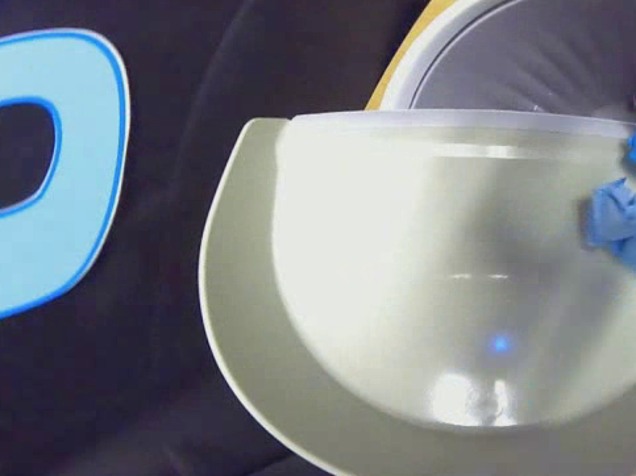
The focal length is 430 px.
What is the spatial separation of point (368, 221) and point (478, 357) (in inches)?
2.62

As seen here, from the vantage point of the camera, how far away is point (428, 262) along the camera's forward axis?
14.0cm

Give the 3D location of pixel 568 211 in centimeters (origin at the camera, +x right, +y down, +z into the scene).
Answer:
(8.2, -1.3, 12.3)

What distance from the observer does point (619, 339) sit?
107 mm

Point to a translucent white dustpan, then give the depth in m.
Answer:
[444, 268], 0.138 m

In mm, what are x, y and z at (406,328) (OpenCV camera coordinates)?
(29, 35, 138)

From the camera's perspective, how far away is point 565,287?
0.120 meters

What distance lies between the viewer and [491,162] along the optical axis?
0.445 ft

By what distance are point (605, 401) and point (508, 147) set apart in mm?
106

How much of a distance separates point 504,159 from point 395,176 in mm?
39

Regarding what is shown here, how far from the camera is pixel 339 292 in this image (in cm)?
15.0

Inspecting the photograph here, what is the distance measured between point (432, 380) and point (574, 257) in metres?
0.069

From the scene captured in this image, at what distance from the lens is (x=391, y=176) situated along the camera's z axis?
0.490 ft

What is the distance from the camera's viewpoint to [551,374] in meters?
0.113

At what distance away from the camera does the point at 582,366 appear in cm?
11.0
